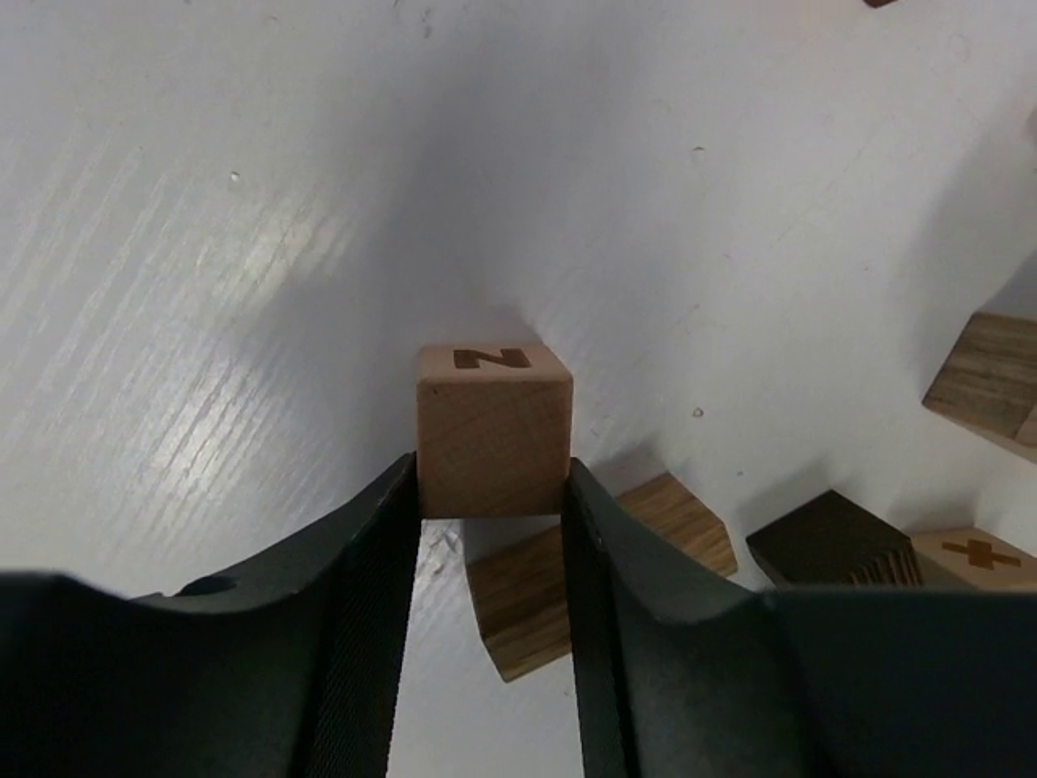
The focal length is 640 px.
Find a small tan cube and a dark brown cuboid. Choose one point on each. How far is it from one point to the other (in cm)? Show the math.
Small tan cube: pixel (495, 406), depth ≈ 12.5 cm
Dark brown cuboid: pixel (830, 542), depth ≈ 16.2 cm
Offset in the image plane ≈ 9.2 cm
Depth offset = 16.2 - 12.5 = 3.7 cm
Distance = sqrt(offset in the image plane^2 + depth offset^2) = sqrt(9.2^2 + 3.7^2) = 9.9 cm
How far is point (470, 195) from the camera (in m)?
0.140
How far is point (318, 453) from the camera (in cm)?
14.8
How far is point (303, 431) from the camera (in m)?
0.146
